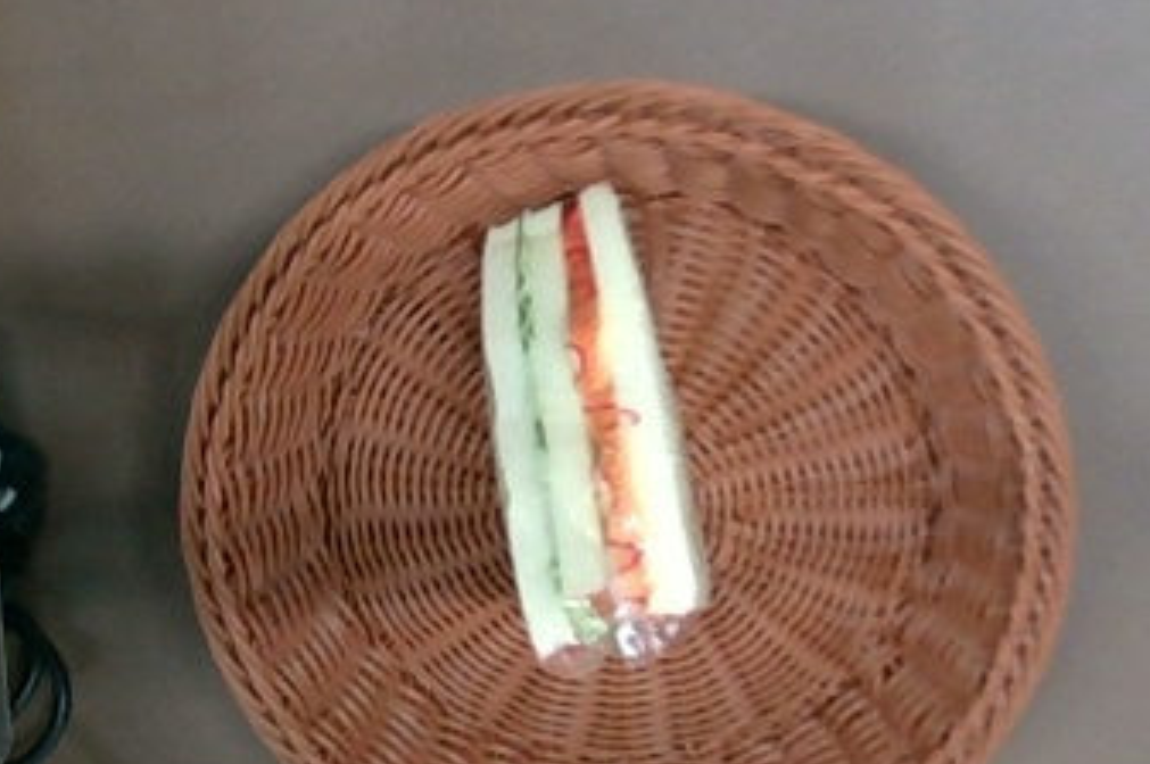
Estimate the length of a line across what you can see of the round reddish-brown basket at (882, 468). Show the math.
True size ≈ 28.9 cm
Edge pixels: (185, 501), (1069, 501)
Size in the image = 1069 - 185 = 884 px
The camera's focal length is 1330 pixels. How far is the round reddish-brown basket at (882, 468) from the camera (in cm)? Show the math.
Distance = focal length · true size / size in the image = 1330 · 28.9 / 884 = 43.5 cm
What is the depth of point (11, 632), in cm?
50.9
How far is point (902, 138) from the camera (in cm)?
44.8
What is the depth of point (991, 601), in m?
0.447
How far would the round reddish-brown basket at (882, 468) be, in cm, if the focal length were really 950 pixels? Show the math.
Distance = focal length · true size / size in the image = 950 · 28.9 / 884 = 31.1 cm
